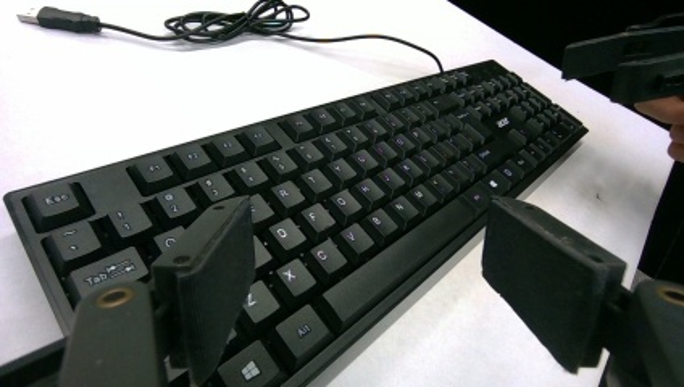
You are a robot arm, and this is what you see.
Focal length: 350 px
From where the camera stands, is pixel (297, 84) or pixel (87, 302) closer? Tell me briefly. Pixel (87, 302).
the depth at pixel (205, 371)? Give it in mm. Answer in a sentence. I'd say 71 millimetres.
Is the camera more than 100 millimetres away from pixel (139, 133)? yes
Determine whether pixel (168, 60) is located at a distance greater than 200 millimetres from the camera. yes
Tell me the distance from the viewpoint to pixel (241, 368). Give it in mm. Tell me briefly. Maybe 121 millimetres.
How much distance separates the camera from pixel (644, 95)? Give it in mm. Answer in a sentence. I'd say 207 millimetres.
